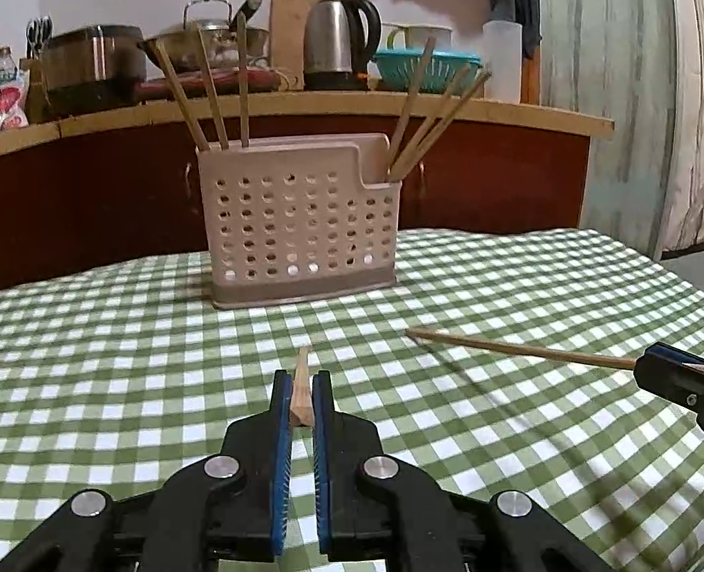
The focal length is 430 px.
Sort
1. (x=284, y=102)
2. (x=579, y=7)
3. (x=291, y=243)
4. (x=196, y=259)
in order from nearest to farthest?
(x=291, y=243) → (x=196, y=259) → (x=284, y=102) → (x=579, y=7)

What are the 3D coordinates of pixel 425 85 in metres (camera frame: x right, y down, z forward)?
(0.190, -0.484, 0.946)

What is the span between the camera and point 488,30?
36.01 inches

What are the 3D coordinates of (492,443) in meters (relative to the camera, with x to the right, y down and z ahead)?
(0.088, 0.096, 0.239)

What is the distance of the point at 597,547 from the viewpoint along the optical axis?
16.3 centimetres

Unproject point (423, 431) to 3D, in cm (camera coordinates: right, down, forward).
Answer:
(4.5, 8.9, 25.1)

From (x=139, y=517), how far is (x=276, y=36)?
1300 mm

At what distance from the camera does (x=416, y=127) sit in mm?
703

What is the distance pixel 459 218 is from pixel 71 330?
0.661 m

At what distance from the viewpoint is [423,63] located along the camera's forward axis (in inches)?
13.38

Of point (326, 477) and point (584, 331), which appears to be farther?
point (584, 331)

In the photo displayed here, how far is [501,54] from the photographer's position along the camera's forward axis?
3.008ft

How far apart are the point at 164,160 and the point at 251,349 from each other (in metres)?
0.588

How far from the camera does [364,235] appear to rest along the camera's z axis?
1.306ft

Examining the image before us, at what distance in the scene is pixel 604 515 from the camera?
181 mm

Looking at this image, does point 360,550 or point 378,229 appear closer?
point 360,550

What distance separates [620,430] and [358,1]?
901 millimetres

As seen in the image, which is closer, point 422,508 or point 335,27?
point 422,508

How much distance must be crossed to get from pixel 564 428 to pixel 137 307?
380 mm

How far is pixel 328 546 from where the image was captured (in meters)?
0.065

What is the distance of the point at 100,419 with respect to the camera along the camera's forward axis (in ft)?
0.779

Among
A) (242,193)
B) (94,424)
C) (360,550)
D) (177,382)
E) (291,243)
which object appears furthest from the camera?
(291,243)

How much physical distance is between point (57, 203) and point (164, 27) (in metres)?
0.766
